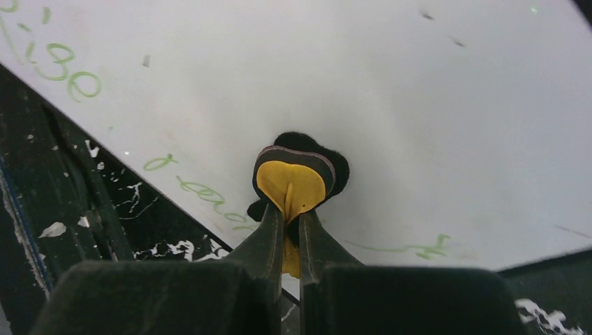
Q1. What's the depth to point (x=195, y=81), in cm?
A1. Approx. 13.6 cm

Q2. Does point (x=354, y=183) sit beyond the 10 cm mark from the camera? Yes or no?
A2. Yes

Q3. is point (x=61, y=52) more distant from the lens than point (x=314, y=227)
Yes or no?
A3. Yes

Q4. Compare point (x=84, y=213) with point (x=415, y=125): which one is closer to the camera?
A4. Point (x=415, y=125)

Q5. How much distance lies between point (x=354, y=183) and point (x=84, y=213), point to point, in cm?
A5. Approx. 26.1 cm

